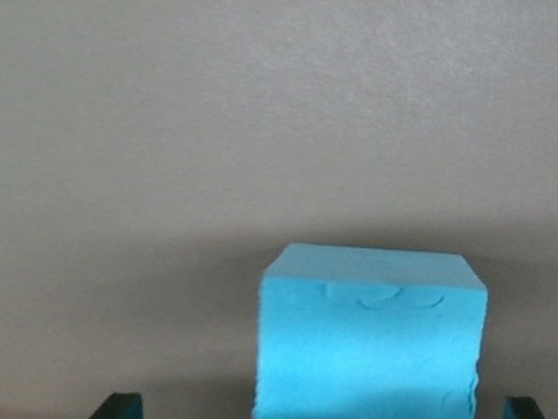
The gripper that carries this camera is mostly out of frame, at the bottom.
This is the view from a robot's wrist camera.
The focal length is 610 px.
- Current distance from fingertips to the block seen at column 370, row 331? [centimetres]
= 2.5
